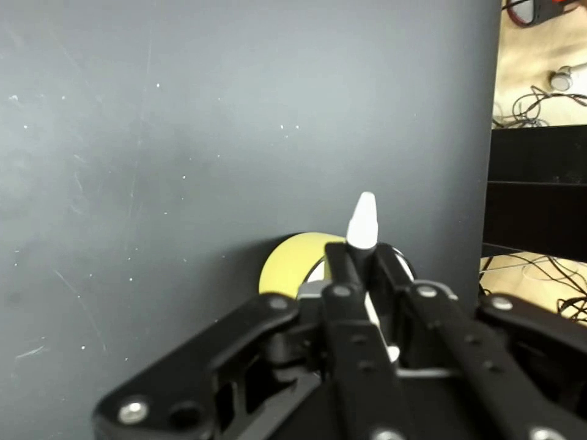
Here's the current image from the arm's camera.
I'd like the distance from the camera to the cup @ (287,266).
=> That's 308 mm.
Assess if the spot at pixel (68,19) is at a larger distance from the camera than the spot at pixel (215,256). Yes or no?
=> No
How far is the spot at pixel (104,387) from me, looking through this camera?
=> Roughly 315 mm.
